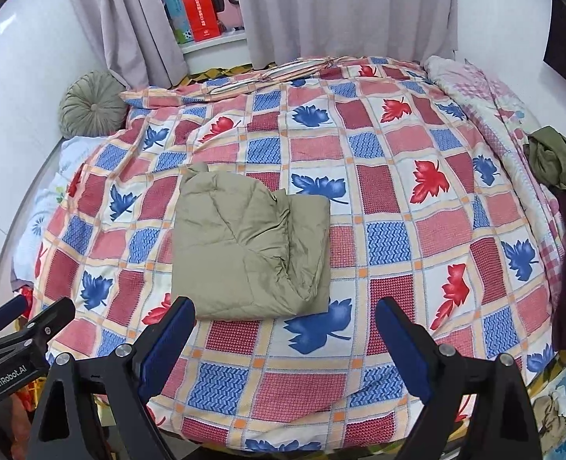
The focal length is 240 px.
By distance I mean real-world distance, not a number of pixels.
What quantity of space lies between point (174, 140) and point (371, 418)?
2.990 ft

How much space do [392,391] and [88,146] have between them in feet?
3.918

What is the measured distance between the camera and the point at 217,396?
349 mm

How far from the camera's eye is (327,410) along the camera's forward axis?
0.318 m

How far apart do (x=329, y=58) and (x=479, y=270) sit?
955 mm

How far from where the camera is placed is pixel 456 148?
573mm

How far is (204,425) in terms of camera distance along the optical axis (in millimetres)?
314

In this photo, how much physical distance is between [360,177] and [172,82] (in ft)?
3.537

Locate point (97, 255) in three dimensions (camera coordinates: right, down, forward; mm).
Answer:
(-539, 71, 553)

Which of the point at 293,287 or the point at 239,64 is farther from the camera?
the point at 239,64

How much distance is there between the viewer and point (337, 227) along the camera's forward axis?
0.524 metres

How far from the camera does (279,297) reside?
1.157 ft

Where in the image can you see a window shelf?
[214,43]

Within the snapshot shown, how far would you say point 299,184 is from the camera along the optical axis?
0.604 metres

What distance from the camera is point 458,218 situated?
1.501 feet

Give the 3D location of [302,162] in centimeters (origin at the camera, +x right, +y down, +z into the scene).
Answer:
(5.2, -18.3, 64.1)

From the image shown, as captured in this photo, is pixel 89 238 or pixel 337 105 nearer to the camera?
pixel 89 238

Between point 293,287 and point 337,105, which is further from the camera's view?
point 337,105
